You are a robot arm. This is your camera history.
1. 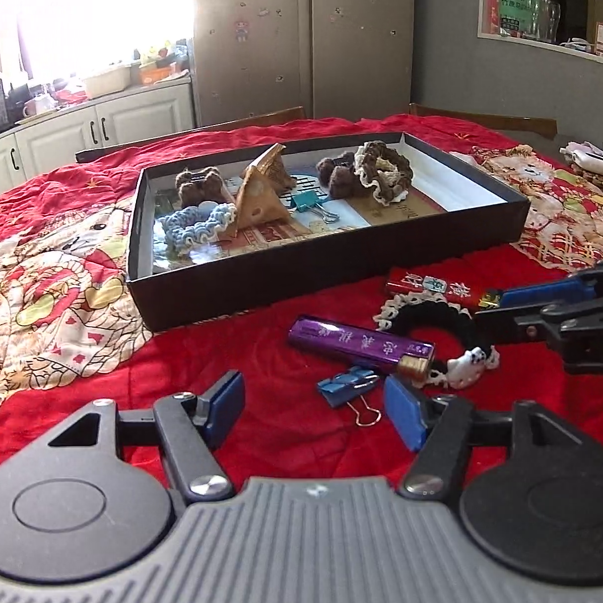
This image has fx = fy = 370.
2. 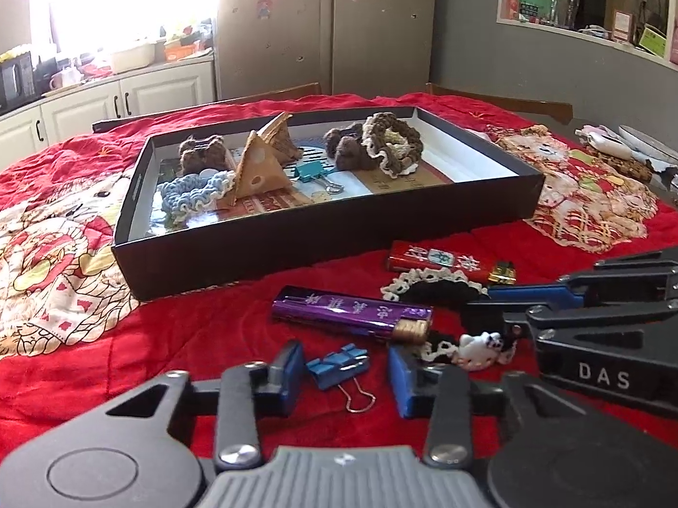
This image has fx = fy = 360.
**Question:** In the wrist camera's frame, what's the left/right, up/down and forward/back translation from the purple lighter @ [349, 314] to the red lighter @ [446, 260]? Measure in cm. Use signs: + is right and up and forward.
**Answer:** +6.0, +2.6, +4.4

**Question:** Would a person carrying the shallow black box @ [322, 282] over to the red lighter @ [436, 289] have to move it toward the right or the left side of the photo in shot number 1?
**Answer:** right

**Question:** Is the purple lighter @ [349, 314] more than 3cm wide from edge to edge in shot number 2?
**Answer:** No.

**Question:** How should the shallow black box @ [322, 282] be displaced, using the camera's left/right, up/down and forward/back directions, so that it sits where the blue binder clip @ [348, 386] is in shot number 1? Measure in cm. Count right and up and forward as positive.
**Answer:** +1.2, -5.3, -6.2

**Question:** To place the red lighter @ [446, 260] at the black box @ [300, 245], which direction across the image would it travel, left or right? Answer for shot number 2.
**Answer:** left

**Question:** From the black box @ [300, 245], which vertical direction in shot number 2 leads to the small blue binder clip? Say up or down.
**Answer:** down

